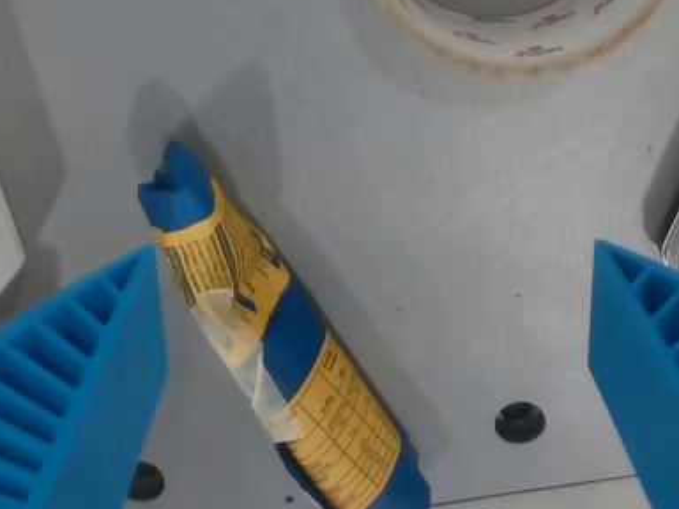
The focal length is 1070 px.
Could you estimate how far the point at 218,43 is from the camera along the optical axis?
323 mm

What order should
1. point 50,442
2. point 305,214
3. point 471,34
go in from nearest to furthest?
point 50,442 < point 471,34 < point 305,214

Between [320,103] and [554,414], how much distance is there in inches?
5.55

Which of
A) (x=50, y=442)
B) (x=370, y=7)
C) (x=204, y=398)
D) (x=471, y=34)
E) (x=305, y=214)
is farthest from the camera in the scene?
(x=204, y=398)

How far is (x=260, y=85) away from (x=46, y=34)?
0.06 m

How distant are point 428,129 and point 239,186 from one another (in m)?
0.06

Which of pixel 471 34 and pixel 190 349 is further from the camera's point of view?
pixel 190 349

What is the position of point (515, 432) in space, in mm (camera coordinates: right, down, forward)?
(63, 64, 383)

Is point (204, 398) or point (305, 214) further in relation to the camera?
point (204, 398)

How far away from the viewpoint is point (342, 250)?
35.2 cm

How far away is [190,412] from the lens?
379 mm

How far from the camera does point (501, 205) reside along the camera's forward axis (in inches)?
13.58

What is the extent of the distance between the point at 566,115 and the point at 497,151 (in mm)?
24

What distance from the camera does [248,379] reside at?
1.076 ft

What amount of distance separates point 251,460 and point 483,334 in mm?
96

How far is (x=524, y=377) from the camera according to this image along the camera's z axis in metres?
0.37

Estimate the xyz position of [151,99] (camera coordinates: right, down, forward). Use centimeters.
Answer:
(-5.8, -4.7, 33.1)

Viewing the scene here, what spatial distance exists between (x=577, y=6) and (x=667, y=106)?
5.1 centimetres

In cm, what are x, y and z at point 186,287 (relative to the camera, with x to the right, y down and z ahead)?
(-4.5, 1.0, 31.5)

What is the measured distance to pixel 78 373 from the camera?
0.12 m

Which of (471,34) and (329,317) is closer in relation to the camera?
(471,34)

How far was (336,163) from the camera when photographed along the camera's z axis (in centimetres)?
33.9

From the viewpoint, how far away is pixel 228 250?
31.8 cm
